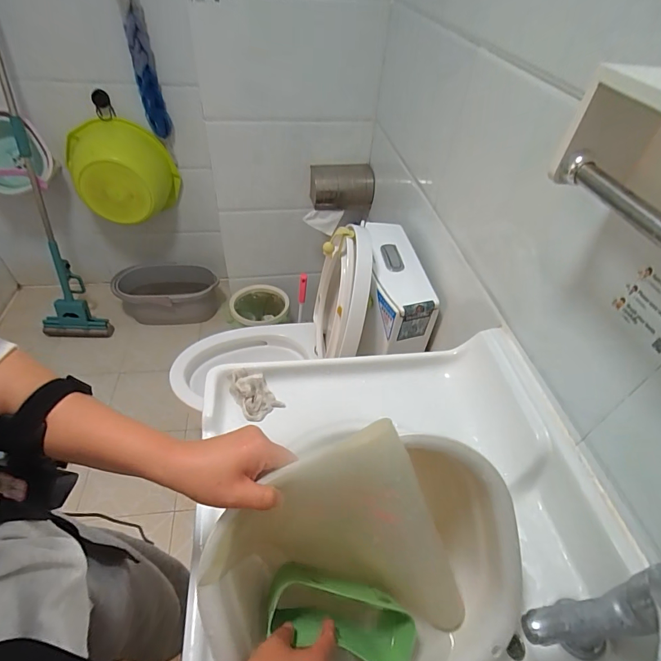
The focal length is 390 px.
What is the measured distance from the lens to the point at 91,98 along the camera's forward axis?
145.8 cm

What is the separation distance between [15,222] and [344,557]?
189.2 centimetres

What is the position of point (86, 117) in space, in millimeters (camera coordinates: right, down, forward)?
(-900, -781, 1477)

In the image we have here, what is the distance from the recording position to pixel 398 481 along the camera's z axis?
0.331 meters

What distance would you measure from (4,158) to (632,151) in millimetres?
1856

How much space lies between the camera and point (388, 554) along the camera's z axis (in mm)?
400

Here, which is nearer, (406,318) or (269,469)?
(269,469)

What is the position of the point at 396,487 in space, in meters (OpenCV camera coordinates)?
(0.057, 0.137, 0.332)

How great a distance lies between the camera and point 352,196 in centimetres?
137.5

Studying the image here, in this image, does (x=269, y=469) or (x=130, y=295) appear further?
(x=130, y=295)

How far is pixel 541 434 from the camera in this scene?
53.9 cm

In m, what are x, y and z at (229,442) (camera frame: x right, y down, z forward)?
(-0.086, 0.096, 0.325)

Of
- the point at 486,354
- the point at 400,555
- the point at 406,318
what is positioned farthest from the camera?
the point at 406,318

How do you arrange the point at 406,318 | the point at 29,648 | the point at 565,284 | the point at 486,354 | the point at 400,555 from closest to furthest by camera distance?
the point at 29,648, the point at 400,555, the point at 565,284, the point at 486,354, the point at 406,318

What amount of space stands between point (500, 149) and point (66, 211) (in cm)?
180.3

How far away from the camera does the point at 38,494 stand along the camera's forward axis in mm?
324

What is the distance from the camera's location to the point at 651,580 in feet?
1.037

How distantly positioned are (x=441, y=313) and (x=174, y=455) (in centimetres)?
69.9

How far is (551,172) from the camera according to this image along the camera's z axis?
15.87 inches

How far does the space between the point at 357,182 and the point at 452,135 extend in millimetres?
347

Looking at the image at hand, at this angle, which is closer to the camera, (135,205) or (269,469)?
(269,469)

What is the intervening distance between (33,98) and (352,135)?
1141 millimetres

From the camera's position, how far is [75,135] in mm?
1458
